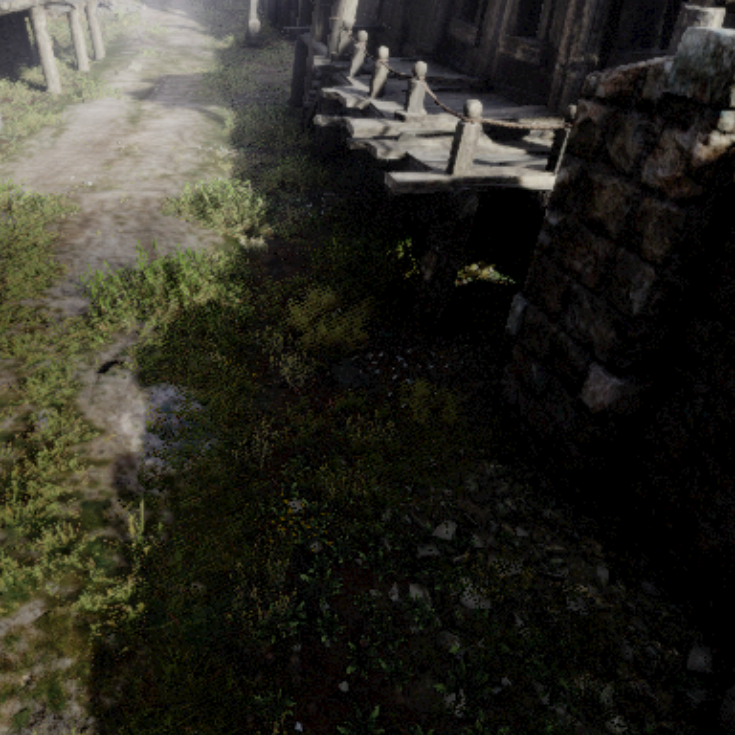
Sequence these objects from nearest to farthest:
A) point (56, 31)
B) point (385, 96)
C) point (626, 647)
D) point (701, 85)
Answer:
point (701, 85) < point (626, 647) < point (385, 96) < point (56, 31)

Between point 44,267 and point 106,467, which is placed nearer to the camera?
point 106,467

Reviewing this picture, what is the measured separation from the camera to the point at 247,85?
18.9m

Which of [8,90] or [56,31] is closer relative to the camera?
[8,90]

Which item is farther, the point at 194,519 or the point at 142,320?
the point at 142,320

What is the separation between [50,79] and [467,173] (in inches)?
639

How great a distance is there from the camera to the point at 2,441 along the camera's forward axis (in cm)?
500

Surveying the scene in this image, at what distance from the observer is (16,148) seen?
39.0ft

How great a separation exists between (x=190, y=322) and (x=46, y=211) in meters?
4.17

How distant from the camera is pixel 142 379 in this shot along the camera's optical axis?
19.2ft

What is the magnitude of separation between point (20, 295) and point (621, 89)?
254 inches

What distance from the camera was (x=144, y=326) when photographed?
6.58 meters

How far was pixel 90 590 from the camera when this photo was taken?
4067mm

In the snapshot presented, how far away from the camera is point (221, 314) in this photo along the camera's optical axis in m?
6.82

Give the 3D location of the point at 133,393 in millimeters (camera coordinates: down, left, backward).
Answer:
(239, 2233, -5654)

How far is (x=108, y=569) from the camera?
4216 mm

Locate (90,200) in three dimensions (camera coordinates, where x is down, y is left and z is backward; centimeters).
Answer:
(-283, 470, -961)

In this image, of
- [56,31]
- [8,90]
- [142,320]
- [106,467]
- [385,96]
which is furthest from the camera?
[56,31]

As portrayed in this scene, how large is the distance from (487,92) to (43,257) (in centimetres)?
753

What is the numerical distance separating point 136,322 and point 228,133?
9.33 metres

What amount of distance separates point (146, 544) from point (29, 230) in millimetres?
6250

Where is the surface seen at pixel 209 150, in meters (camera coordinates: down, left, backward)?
(-4.82, 3.51, -12.75)

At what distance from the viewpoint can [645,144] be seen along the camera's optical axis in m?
4.17
